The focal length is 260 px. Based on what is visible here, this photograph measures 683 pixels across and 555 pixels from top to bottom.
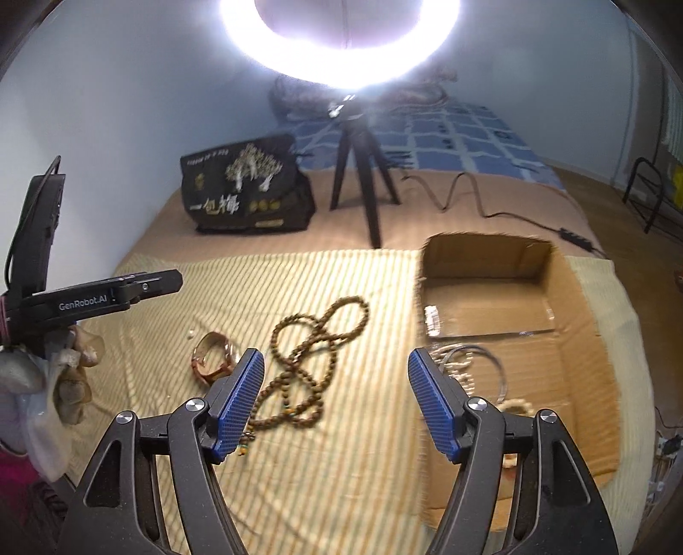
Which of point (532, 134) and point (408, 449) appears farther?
point (532, 134)

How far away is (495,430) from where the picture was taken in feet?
0.189

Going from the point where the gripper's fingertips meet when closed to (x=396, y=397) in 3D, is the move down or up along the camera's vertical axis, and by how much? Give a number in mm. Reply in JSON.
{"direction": "down", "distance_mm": 63}

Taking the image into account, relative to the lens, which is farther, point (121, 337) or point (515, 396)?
point (121, 337)

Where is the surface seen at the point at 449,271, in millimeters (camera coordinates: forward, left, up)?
(274, -127, 14)

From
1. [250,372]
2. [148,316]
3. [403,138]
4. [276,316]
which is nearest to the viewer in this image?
[250,372]

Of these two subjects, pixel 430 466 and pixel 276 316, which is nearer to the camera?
pixel 430 466

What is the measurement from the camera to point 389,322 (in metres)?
0.264

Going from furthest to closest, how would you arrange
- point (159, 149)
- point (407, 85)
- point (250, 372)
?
point (407, 85) > point (159, 149) > point (250, 372)

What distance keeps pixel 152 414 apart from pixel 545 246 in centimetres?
48.7

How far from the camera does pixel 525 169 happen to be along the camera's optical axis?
48.1 centimetres

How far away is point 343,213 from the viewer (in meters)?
0.415

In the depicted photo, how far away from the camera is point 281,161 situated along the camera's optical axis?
0.341 metres

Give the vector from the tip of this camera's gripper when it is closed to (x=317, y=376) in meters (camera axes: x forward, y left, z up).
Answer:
(0.108, 0.019, -0.051)

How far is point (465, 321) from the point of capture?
0.240 meters

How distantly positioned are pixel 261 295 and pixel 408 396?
0.208m

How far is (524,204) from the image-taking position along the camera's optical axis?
1.211ft

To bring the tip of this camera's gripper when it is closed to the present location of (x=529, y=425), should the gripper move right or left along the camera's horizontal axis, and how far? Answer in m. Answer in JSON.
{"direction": "right", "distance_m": 0.064}

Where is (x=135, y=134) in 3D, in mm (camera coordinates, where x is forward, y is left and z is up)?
(417, 485, 362)

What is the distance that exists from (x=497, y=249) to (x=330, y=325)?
0.199 meters

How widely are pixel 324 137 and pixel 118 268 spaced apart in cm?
69.0

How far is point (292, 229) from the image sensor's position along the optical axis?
1.317ft

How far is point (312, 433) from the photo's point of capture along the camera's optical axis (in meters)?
0.201

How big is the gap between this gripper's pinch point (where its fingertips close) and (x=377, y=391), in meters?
0.113

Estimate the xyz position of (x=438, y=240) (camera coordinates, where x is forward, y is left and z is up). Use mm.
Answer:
(249, -103, 44)

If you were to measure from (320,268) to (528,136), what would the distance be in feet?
5.370

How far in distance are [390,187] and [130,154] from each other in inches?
23.49
